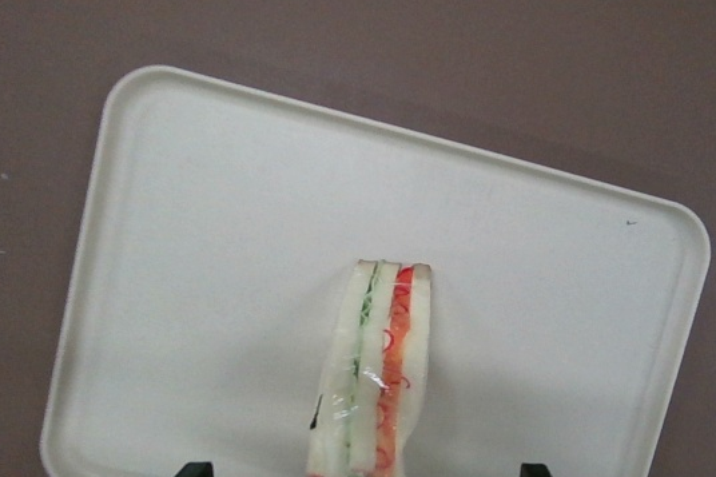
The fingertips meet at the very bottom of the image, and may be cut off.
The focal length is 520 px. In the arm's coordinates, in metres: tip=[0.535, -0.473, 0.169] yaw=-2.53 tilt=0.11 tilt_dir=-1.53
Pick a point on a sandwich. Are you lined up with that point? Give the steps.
Sandwich: at (372, 385)
Spot straight below the gripper: (372, 402)
Error right in the image ≈ 0.000 m
Error up in the image ≈ 0.006 m
Image right, in the arm's axes = (cos(yaw), sin(yaw)) = (cos(-2.53), sin(-2.53)) = (-0.819, -0.574)
Image up, in the arm's axes = (-sin(yaw), cos(yaw)) = (0.574, -0.819)
Move = error right × image right + error up × image up = 0.000 × (-0.819, -0.574) + 0.006 × (0.574, -0.819) = (0.003, -0.005) m
Goal = tip + move = (0.535, -0.473) + (0.003, -0.005) = (0.538, -0.478) m
Distance to move = √(0.003² + (-0.005)²) = 0.006 m
Lined up (within 0.02 m)? 0.006 < 0.02, so yes
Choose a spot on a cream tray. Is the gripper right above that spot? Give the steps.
Cream tray: at (191, 246)
Spot straight below the gripper: (372, 402)
Error right in the image ≈ -0.109 m
Error up in the image ≈ 0.079 m
Image right, in the arm's axes = (cos(yaw), sin(yaw)) = (cos(-2.53), sin(-2.53)) = (-0.819, -0.574)
Image up, in the arm's axes = (-sin(yaw), cos(yaw)) = (0.574, -0.819)
Move = error right × image right + error up × image up = -0.109 × (-0.819, -0.574) + 0.079 × (0.574, -0.819) = (0.135, -0.002) m
Goal = tip + move = (0.535, -0.473) + (0.135, -0.002) = (0.670, -0.475) m
Distance to move = √(0.135² + (-0.002)²) = 0.135 m
Lined up (within 0.02 m)? 0.135 ≥ 0.02, so no
